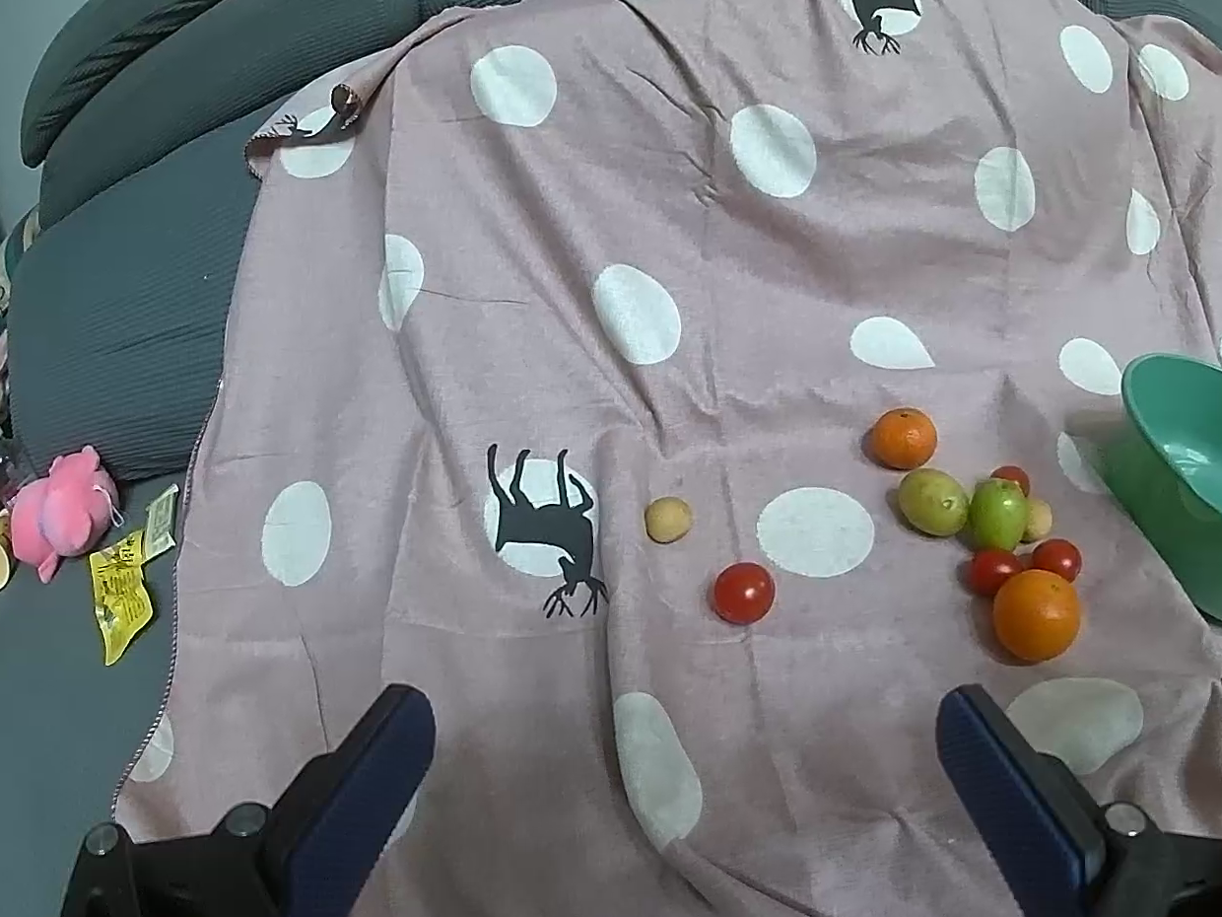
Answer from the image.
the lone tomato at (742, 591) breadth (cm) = 3.2
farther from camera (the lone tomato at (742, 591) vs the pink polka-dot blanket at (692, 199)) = pink polka-dot blanket
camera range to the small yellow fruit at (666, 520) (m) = 0.336
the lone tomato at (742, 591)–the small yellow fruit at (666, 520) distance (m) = 0.069
